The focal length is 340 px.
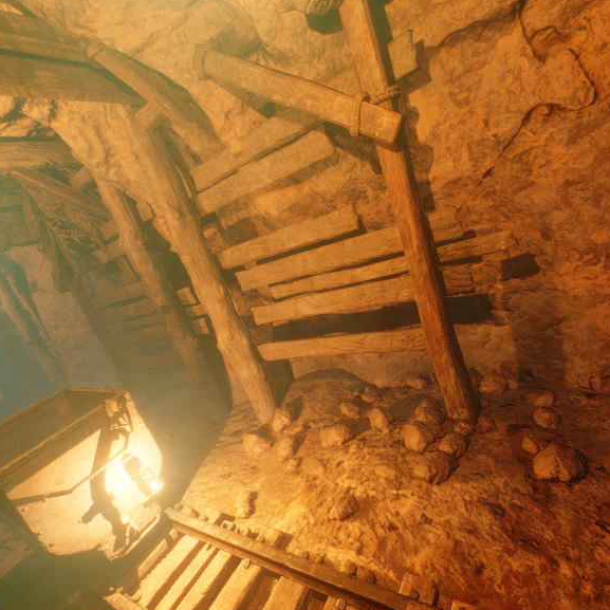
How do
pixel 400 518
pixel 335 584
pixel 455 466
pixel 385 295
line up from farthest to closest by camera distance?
pixel 385 295 > pixel 455 466 > pixel 400 518 > pixel 335 584

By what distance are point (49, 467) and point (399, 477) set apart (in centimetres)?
273

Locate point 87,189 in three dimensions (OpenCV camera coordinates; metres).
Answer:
(-3.22, -1.70, 5.09)

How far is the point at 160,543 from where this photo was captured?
3.11 meters

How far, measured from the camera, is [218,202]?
3990mm

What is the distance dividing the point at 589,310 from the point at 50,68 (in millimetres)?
5019

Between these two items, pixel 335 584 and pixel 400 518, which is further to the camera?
pixel 400 518

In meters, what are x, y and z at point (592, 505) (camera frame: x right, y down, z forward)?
(1.93, 1.35, 2.21)

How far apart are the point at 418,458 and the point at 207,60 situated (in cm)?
383

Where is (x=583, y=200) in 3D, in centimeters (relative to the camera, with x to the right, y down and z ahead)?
(217, -81, 264)

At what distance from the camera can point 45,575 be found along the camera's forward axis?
3185 millimetres

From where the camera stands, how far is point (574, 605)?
5.91 ft

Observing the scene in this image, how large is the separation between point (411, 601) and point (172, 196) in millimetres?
4231

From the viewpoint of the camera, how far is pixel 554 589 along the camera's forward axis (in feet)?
6.19

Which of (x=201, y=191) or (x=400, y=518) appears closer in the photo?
(x=400, y=518)

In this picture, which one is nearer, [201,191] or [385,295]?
[385,295]

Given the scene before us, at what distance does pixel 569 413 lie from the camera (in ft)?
9.69

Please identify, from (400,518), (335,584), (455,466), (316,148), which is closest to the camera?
(335,584)

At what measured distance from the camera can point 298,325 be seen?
4.98 m

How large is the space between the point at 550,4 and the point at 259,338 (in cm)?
459

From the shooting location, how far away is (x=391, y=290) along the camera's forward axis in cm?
330

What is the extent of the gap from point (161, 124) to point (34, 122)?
1.56m

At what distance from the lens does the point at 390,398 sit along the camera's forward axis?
4272 millimetres
